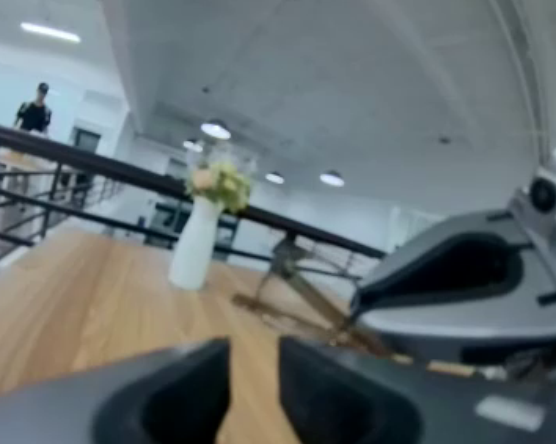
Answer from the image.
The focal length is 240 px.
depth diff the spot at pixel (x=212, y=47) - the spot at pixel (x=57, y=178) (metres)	1.70
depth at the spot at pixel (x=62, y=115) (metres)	3.27
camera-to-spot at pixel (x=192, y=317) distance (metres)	0.44
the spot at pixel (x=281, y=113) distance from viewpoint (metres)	5.02
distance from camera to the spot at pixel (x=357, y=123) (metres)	4.73
